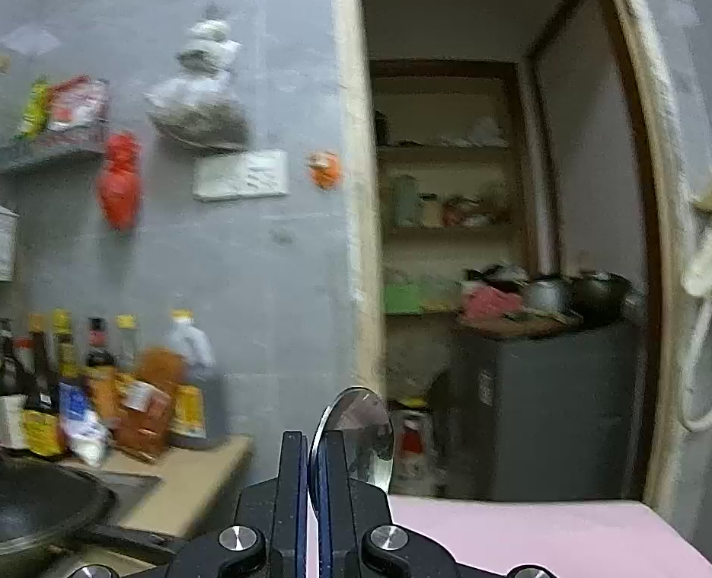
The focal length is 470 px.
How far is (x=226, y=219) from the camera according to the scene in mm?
862

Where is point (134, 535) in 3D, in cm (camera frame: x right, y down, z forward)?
(-21.0, 23.6, 36.8)

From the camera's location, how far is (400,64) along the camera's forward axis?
2.088 m

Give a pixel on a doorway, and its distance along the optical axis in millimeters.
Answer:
(502,209), 2170 millimeters

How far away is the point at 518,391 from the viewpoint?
48.17 inches

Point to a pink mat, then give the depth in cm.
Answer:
(570,566), 38.1 cm

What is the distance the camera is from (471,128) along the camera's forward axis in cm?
218.0

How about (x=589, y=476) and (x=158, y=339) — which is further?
(x=589, y=476)

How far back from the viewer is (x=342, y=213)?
0.869 meters

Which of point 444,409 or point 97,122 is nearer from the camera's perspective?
point 97,122

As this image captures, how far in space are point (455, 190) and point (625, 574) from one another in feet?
6.616

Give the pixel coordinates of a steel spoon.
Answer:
(355, 433)

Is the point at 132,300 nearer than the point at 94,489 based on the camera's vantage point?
No

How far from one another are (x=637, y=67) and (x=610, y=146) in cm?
50.8

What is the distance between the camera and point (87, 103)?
791mm

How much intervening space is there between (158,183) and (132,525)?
648 millimetres

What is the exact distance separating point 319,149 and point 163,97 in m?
0.312

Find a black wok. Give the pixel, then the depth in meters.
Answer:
(7, 525), 0.368 meters

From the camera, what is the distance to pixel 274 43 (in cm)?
86.1

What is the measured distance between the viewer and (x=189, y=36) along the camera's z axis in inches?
33.84

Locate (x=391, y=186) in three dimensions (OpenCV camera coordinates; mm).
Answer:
(172, -479, 2164)
